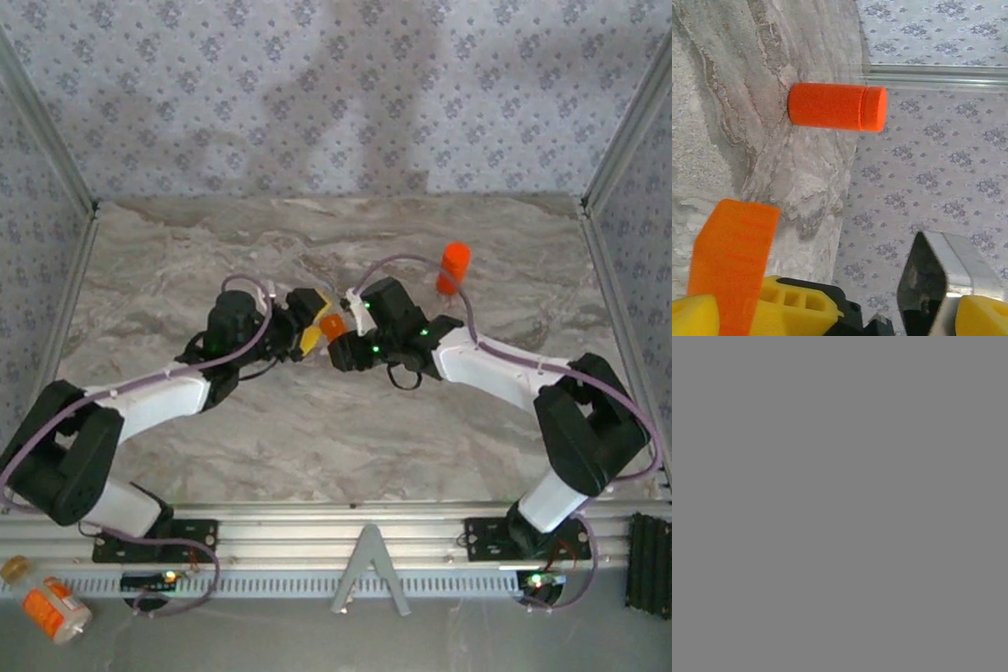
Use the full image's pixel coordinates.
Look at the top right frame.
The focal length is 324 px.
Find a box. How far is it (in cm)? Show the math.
Pixel: (731, 274)
Endpoints: (689, 279), (759, 297)
Size in the image = √((759 - 689)² + (297 - 279)²) = 72 px
Actual size ≈ 2.2 cm
Depth = focal length · actual size / size in the image = 324 · 2.2 / 72 = 9.9 cm
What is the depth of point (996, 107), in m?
0.718
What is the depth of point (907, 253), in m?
0.706
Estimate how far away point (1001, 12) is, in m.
0.551
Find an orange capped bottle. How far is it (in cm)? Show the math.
Pixel: (837, 106)
Endpoints: (787, 103), (887, 109)
Size in the image = √((887 - 787)² + (109 - 103)²) = 100 px
Actual size ≈ 11.7 cm
Depth = focal length · actual size / size in the image = 324 · 11.7 / 100 = 37.9 cm
